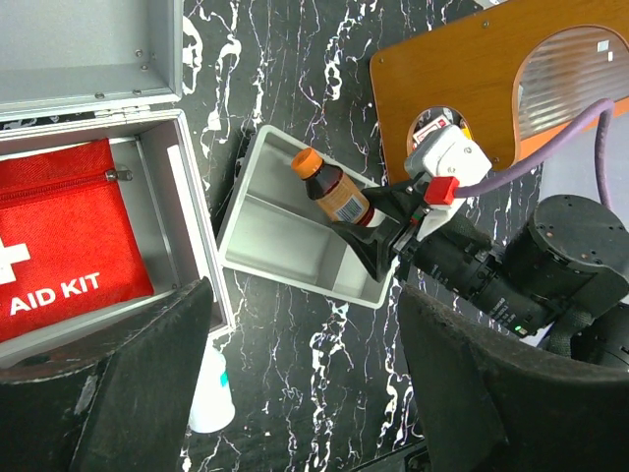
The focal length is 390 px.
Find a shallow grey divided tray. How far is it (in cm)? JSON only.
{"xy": [276, 236], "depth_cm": 42.9}
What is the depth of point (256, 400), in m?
0.442
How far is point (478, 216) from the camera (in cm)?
65.1
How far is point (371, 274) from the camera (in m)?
0.385
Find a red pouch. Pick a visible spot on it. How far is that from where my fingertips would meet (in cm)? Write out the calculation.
Where the fingertips would meet: pixel (302, 287), depth ≈ 14.9 cm
Red pouch: pixel (71, 260), depth ≈ 28.7 cm
Ahead = object depth − fingertip depth = 28.7 − 14.9 = 13.8 cm
Right of the fingertips ≈ -17.5 cm
Down from the fingertips ≈ -0.3 cm
Straight-line distance = √(ahead² + right² + down²) = √(13.8² + (-17.5)² + (-0.3)²) = 22.3 cm
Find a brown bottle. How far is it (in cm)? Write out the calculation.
Pixel: (330, 187)
Opposite edges: (319, 202), (346, 175)
Size in the image = √((346 − 319)² + (202 − 175)²) = 38 px
Actual size ≈ 4.0 cm
Distance = focal length × actual size / size in the image = 390 × 4.0 / 38 = 41.1 cm
